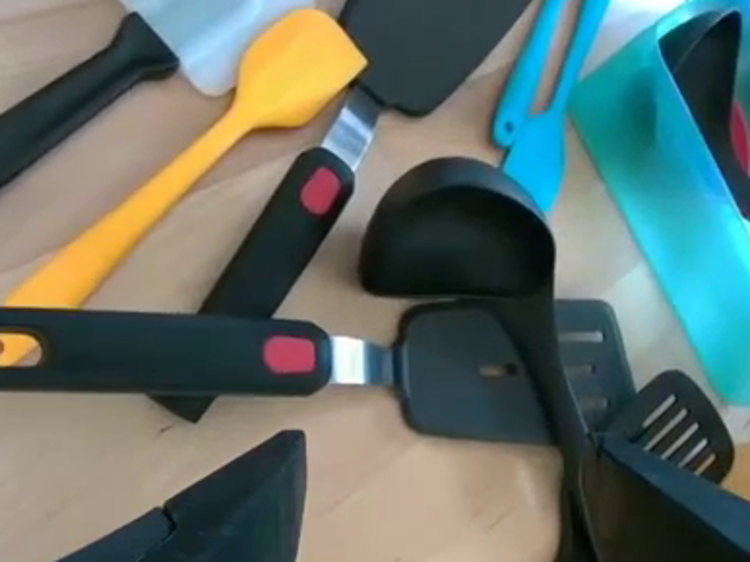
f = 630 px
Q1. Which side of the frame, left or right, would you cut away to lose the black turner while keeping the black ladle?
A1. Left

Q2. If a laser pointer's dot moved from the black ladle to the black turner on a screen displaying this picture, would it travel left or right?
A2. Left

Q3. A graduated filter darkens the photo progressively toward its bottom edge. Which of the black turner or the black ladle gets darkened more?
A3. The black turner

